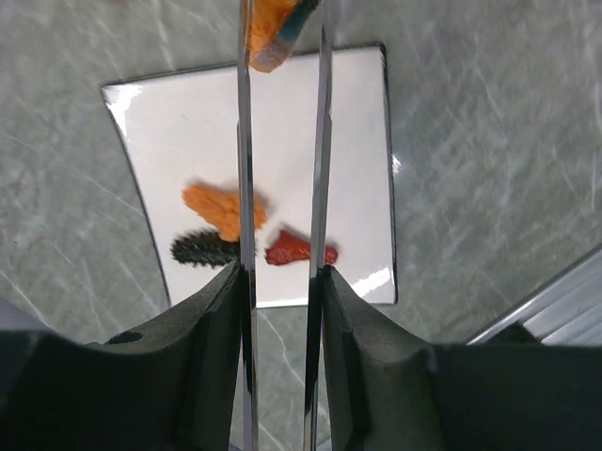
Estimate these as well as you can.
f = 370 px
Question: Distance from the spot at pixel (199, 159) to the spot at pixel (443, 106) (millimetres)?
Answer: 201

Question: The spot at pixel (443, 106) — depth (millimetres)?
Answer: 289

Question: Looking at this photo, what's the depth of the spot at pixel (194, 254) (millimetres)?
Answer: 322

Question: what is distance between the spot at pixel (567, 62) and the spot at pixel (321, 179)
(Unit: millimetres)
Answer: 202

Question: Figure out whether the spot at pixel (293, 303) or the spot at pixel (567, 62) is nearer the camera.
Answer: spot at pixel (567, 62)

Question: What is the distance between the camera and the spot at pixel (199, 159) (millimetres)?
Answer: 307

Question: What's the as-the-crow-flies distance from the spot at pixel (293, 303) to the spot at pixel (455, 53) (millimetres)?
Answer: 250

Question: Say whether the spot at pixel (321, 179) is located less than 200 millimeters from the camera that shot this. (Y/N)
Answer: N.

